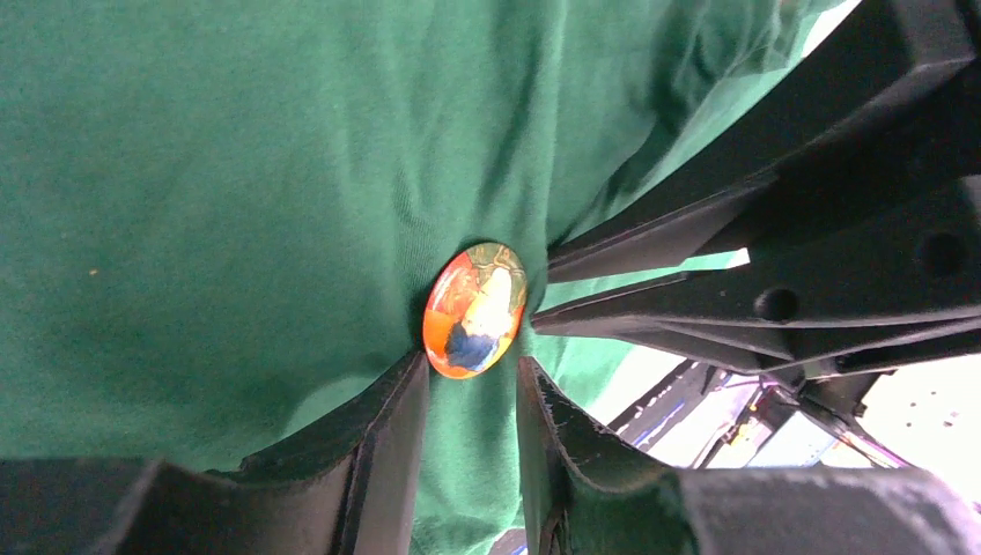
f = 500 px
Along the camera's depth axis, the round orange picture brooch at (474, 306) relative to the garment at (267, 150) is farther.
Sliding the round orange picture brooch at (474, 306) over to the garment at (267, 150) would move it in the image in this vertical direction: up.
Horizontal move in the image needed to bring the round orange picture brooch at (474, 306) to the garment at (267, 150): left.
